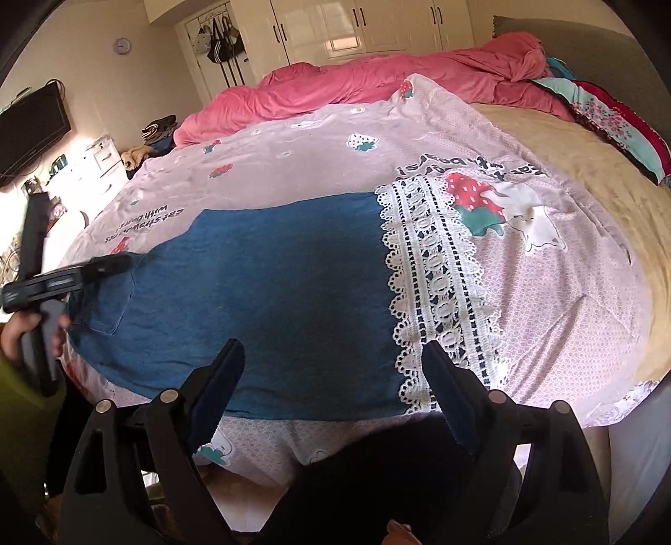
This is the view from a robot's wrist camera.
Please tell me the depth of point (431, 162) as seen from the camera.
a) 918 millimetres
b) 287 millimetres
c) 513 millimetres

b) 287 millimetres

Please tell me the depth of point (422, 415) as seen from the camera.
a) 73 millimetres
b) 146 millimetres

b) 146 millimetres

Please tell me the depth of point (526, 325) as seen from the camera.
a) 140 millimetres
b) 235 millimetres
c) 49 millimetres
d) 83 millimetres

a) 140 millimetres

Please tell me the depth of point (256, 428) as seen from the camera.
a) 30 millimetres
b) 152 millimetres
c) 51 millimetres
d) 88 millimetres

b) 152 millimetres

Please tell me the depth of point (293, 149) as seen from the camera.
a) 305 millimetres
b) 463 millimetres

b) 463 millimetres

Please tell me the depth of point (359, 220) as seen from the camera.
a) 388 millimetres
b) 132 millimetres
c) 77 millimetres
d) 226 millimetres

d) 226 millimetres

